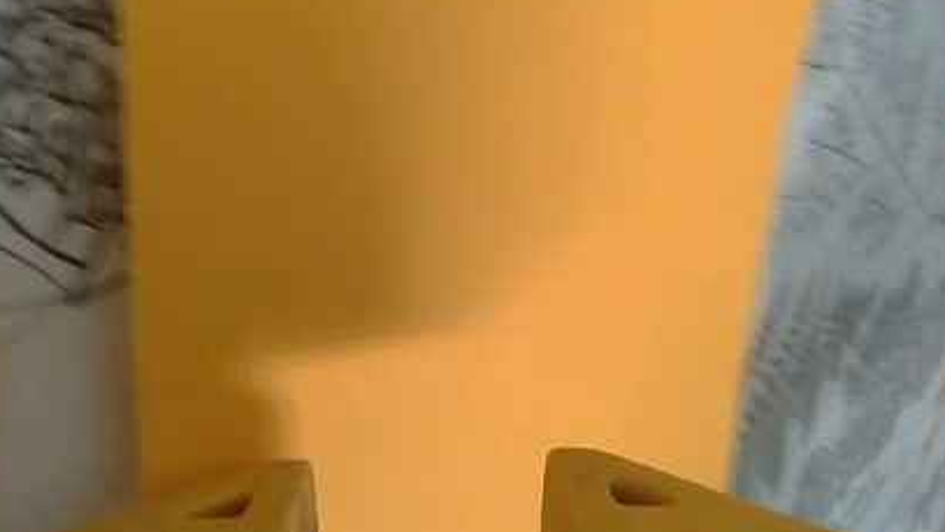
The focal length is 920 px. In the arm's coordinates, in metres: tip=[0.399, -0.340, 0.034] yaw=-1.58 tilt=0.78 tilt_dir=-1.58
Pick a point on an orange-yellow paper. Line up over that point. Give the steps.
Orange-yellow paper: at (458, 112)
Going straight down, the gripper lands at: (325, 421)
Gap right in the picture ≈ 0.021 m
Gap up in the picture ≈ 0.032 m
Picture right, in the arm's axes = (cos(yaw), sin(yaw)) = (cos(-1.58), sin(-1.58)) = (-0.009, -1.000)
Picture up, in the arm's axes = (-sin(yaw), cos(yaw)) = (1.000, -0.009)
Move = gap right × picture right + gap up × picture up = 0.021 × (-0.009, -1.000) + 0.032 × (1.000, -0.009) = (0.032, -0.021) m
New position = tip + move = (0.399, -0.340) + (0.032, -0.021) = (0.431, -0.361) m
Length of the move = √(0.032² + (-0.021)²) = 0.038 m
Already lined up (within 0.02 m)? 0.038 ≥ 0.02, so no
